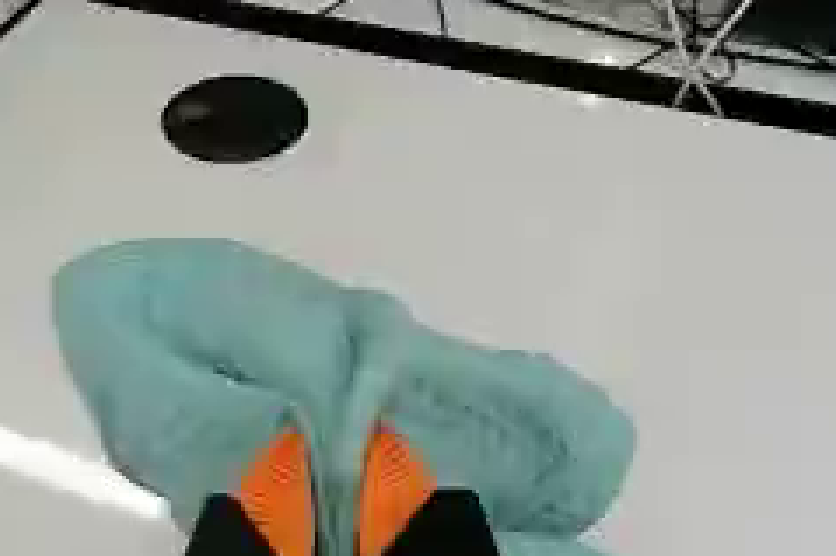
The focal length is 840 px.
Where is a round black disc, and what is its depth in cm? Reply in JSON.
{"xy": [222, 120], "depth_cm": 51.2}
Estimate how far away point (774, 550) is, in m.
0.327
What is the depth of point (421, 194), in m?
0.467
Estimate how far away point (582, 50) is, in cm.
55.1
